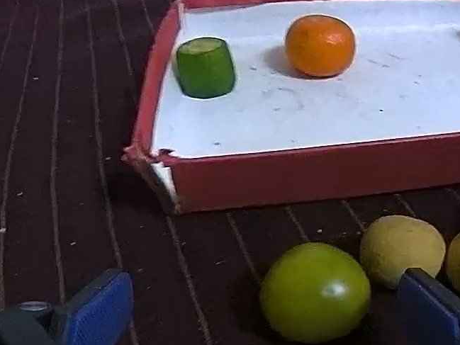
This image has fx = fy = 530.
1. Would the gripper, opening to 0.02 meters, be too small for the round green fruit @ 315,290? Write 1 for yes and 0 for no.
1
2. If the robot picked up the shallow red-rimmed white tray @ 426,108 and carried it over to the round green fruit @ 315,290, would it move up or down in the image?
Down
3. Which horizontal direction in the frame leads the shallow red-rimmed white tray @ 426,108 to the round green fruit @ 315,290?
Left
